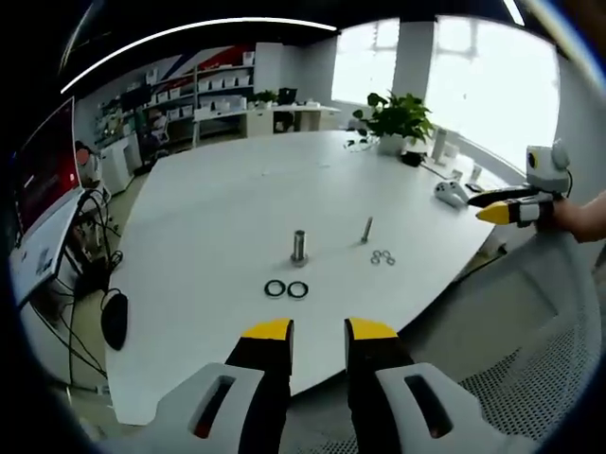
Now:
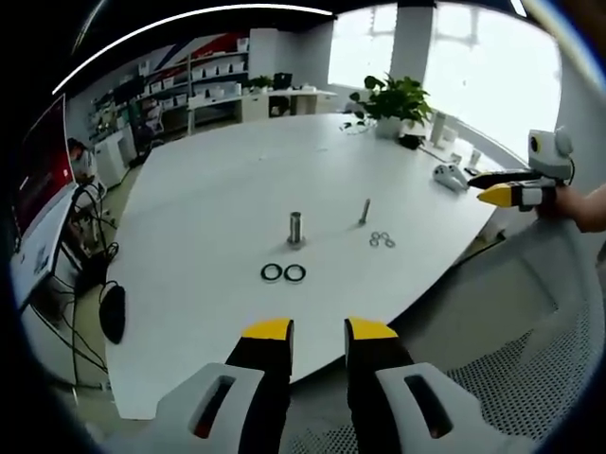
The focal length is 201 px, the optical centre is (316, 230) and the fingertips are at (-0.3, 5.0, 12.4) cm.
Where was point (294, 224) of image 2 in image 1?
[298, 242]
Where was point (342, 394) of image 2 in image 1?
[343, 403]
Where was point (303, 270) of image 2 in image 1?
[306, 287]
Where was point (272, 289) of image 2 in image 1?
[275, 305]
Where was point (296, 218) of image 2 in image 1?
[300, 237]
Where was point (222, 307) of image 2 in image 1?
[225, 320]
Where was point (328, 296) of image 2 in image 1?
[330, 312]
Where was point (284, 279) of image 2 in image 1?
[287, 295]
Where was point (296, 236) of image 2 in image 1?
[300, 254]
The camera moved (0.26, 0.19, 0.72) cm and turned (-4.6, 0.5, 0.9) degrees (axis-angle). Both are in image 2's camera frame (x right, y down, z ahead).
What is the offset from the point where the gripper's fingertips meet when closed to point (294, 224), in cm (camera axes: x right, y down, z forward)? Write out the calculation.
Match in image 1: (298, 242)
Lens distortion: small
Corrected for the turn = (298, 242) rotated by (4.6, -0.5, -0.9) degrees = (296, 226)
Disparity in x = 296 - 294 = 2 px, too small to triangulate
Depth ≈ 32.0 cm
Right of the camera = (x - centre x) · depth / focal length = (294 - 316) · 32.0 / 201 = -3.5 cm
Down from the camera = (y - centre y) · depth / focal length = (224 - 230) · 32.0 / 201 = -1.0 cm
Offset = (right, down, depth) - fingertips = (-3.5, -1.0, 32.0) - (-0.3, 5.0, 12.4) = (-3.2, -6.0, 19.6) cm
Between the fingers? no
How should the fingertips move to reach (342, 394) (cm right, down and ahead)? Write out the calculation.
Match in image 1: (343, 403)
Lens distortion: too large to triangulate
Depth ≈ 19.2 cm
Right of the camera ≈ 3.4 cm
Down from the camera ≈ 21.0 cm
Offset = (right, down, depth) - fingertips = (3.4, 21.0, 19.2) - (-0.3, 5.0, 12.4) = (3.7, 16.0, 6.8) cm
Between the fingers? no
